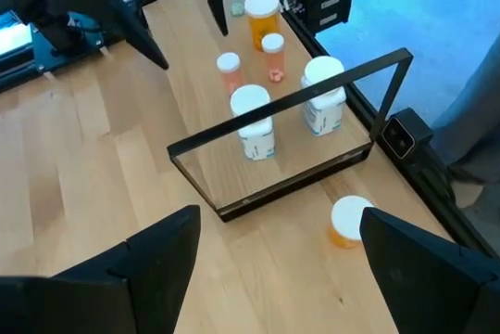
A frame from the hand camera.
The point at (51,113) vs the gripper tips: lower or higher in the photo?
higher
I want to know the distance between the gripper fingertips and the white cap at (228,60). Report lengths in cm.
28.4cm
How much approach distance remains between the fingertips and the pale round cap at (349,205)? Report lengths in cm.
17.4cm
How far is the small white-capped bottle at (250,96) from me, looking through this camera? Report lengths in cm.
29.6cm
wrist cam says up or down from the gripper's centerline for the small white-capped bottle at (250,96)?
up
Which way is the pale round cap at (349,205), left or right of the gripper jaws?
right
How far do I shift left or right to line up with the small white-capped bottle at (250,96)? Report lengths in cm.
1.5cm to the left
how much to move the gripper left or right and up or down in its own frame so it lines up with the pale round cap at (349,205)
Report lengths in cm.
8.5cm to the right, then 8.0cm down
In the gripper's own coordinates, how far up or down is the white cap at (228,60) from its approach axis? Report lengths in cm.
5.6cm up
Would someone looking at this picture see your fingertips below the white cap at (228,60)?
yes
